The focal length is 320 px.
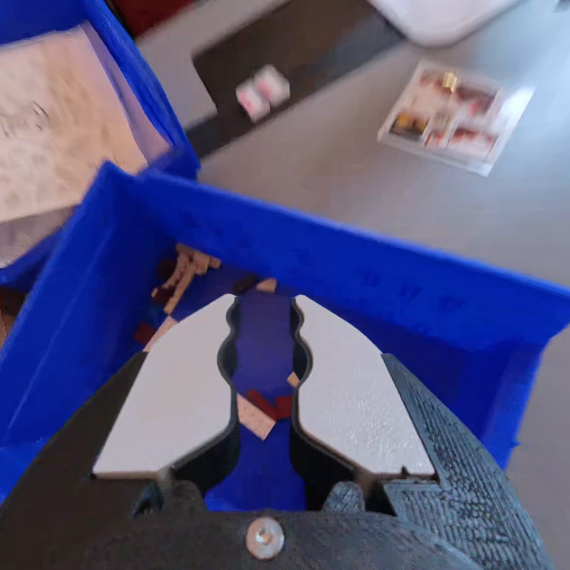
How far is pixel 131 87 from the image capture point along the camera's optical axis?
327mm

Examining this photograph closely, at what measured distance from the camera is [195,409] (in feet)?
0.24

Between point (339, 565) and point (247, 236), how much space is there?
19.9 centimetres

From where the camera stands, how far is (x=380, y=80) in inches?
12.96

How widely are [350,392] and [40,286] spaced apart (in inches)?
8.24

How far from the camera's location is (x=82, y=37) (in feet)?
1.08

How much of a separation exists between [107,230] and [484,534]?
253mm

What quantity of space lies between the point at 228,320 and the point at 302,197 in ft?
0.71

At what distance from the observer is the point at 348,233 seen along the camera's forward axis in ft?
0.57

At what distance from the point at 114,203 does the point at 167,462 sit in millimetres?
216

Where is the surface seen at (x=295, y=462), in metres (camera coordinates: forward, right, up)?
(0.073, 0.002, -0.044)

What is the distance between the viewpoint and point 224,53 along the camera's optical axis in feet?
1.23

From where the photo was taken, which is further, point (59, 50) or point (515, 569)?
point (59, 50)

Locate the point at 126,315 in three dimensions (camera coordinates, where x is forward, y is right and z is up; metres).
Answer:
(0.262, -0.137, -0.027)

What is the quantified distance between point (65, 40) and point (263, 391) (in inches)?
15.14

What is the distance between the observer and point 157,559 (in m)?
0.04

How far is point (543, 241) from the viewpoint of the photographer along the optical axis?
0.26 metres

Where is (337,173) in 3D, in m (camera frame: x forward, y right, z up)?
(0.305, 0.046, 0.098)

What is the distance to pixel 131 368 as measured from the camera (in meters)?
0.08
